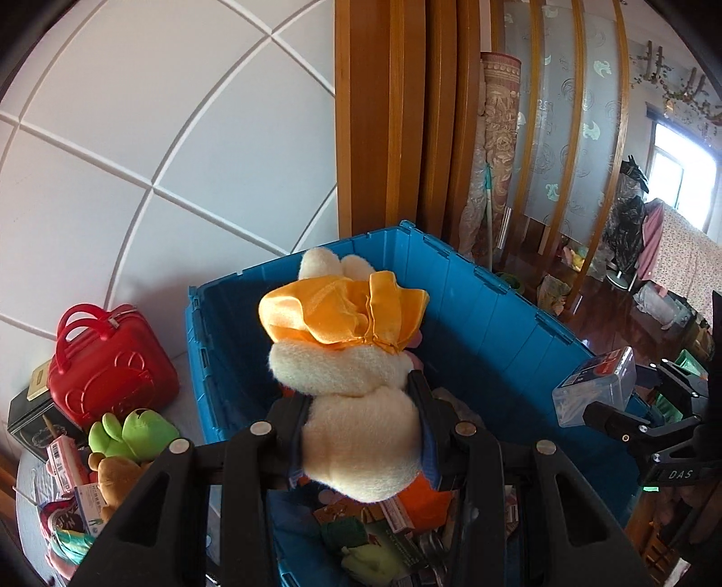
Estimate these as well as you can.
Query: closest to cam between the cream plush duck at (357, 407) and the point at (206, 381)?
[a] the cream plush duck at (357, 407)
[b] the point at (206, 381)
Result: [a] the cream plush duck at (357, 407)
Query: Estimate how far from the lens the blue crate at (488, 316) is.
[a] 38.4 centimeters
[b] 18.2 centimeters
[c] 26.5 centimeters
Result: [a] 38.4 centimeters
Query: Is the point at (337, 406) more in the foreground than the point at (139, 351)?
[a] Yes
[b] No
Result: [a] Yes
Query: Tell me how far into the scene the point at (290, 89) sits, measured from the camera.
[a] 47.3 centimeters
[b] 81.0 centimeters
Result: [a] 47.3 centimeters
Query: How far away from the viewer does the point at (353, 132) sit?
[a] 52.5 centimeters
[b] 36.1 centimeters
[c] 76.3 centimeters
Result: [a] 52.5 centimeters
